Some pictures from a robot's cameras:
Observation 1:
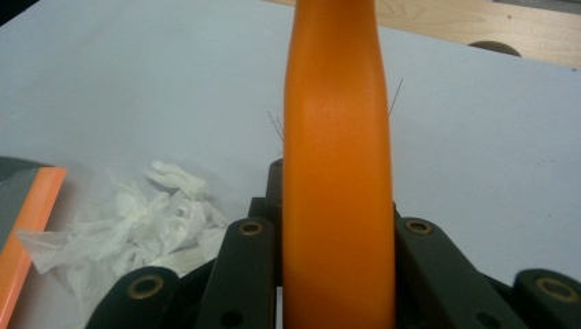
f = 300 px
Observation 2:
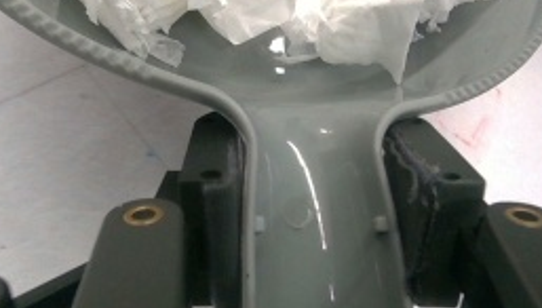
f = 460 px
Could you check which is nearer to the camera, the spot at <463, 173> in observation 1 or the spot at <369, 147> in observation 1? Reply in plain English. The spot at <463, 173> in observation 1 and the spot at <369, 147> in observation 1 differ in depth, and the closer of them is the spot at <369, 147> in observation 1.
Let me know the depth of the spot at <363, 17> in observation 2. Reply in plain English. The spot at <363, 17> in observation 2 appears at a camera distance of 10.9 centimeters.
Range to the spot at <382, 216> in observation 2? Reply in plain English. The z-distance from the camera to the spot at <382, 216> in observation 2 is 8.4 centimeters.
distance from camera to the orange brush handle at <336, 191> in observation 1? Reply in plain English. The distance from the camera to the orange brush handle at <336, 191> in observation 1 is 6.7 centimeters.
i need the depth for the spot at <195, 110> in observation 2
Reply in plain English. Seen from the camera, the spot at <195, 110> in observation 2 lies at a depth of 17.4 centimeters.
